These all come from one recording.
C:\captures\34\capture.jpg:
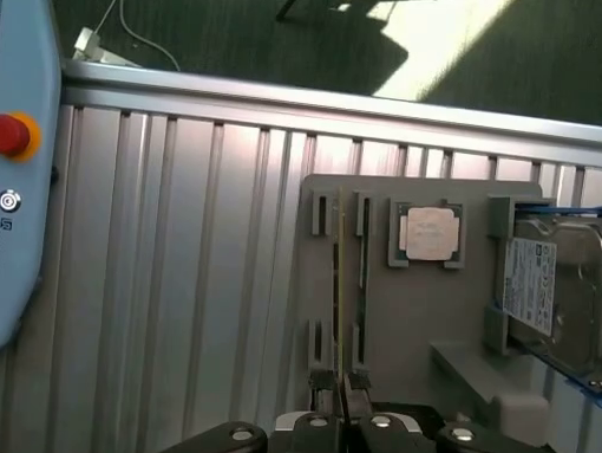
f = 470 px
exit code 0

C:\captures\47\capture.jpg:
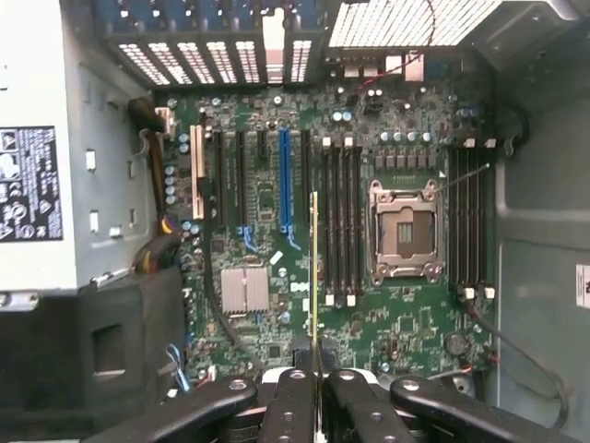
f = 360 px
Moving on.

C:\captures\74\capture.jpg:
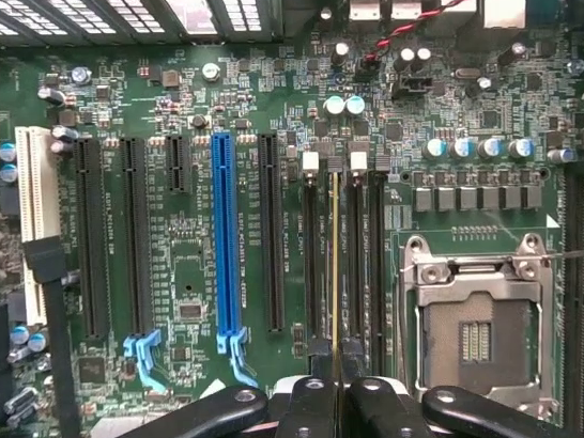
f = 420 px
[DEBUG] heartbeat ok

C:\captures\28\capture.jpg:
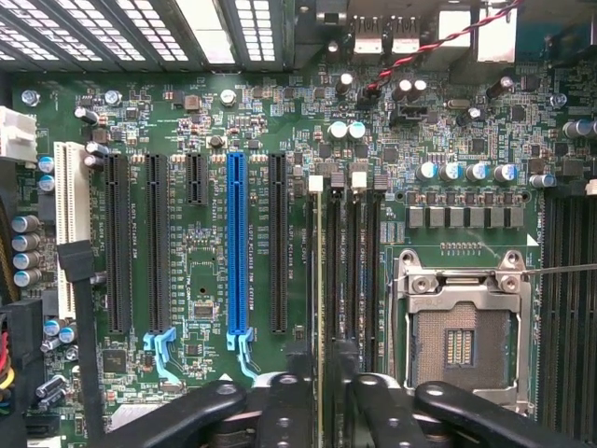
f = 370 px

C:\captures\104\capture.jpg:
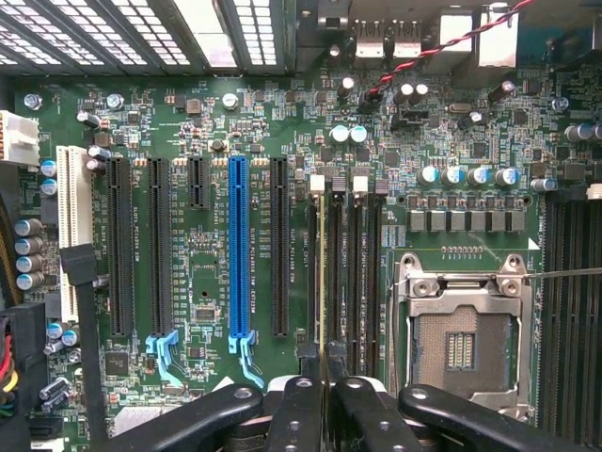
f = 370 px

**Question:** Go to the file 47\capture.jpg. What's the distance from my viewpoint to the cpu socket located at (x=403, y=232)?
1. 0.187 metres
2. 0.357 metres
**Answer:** 2

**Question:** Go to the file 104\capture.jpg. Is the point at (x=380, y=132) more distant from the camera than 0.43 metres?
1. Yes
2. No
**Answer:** 2

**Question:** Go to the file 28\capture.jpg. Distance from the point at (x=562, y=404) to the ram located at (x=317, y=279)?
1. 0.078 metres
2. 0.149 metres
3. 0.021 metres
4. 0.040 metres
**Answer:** 2

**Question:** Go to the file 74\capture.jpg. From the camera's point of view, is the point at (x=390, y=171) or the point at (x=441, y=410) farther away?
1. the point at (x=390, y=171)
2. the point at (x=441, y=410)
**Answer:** 1

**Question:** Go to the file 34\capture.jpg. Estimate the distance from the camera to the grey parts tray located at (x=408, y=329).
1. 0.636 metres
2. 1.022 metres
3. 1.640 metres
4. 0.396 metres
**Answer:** 4

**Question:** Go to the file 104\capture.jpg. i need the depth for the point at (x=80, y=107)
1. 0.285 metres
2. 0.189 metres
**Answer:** 2

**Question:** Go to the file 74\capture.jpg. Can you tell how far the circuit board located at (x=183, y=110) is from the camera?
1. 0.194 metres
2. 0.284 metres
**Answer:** 1

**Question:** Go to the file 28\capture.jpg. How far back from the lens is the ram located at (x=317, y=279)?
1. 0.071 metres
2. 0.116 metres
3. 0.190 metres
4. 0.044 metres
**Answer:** 3

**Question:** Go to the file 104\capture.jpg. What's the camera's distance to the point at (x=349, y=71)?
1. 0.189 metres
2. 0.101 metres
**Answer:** 1

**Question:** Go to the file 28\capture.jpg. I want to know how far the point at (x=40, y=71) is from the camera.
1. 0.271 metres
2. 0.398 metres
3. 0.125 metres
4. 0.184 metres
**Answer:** 4

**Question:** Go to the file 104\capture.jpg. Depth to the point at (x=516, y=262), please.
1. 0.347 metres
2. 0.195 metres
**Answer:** 2

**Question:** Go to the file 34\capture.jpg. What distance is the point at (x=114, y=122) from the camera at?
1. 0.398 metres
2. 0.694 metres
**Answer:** 1

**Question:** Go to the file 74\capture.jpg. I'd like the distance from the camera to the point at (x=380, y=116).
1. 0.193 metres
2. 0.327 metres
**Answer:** 1

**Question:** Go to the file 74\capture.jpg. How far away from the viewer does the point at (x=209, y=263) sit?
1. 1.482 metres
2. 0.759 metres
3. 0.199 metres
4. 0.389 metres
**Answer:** 3

